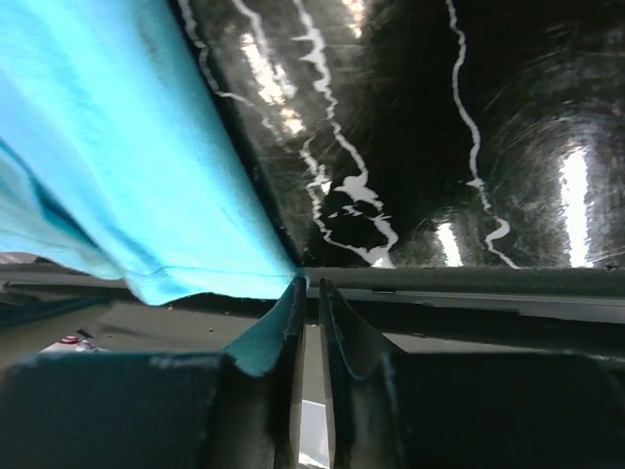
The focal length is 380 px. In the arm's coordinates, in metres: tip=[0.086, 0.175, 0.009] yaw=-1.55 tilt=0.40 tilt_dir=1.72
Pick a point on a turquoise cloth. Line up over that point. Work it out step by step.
Turquoise cloth: at (124, 183)
Going straight down, the gripper lands at: (314, 282)
Offset right in the picture ≈ -0.064 m
Offset up in the picture ≈ 0.041 m
Picture right, in the arm's axes = (cos(yaw), sin(yaw)) = (cos(-1.55), sin(-1.55)) = (0.021, -1.000)
Picture up, in the arm's axes = (-sin(yaw), cos(yaw)) = (1.000, 0.021)
Move = offset right × picture right + offset up × picture up = -0.064 × (0.021, -1.000) + 0.041 × (1.000, 0.021) = (0.040, 0.065) m
New position = tip + move = (0.086, 0.175) + (0.040, 0.065) = (0.126, 0.240) m
Length of the move = √(0.040² + 0.065²) = 0.076 m
Lined up before moving (within 0.02 m)? 0.076 ≥ 0.02, so no
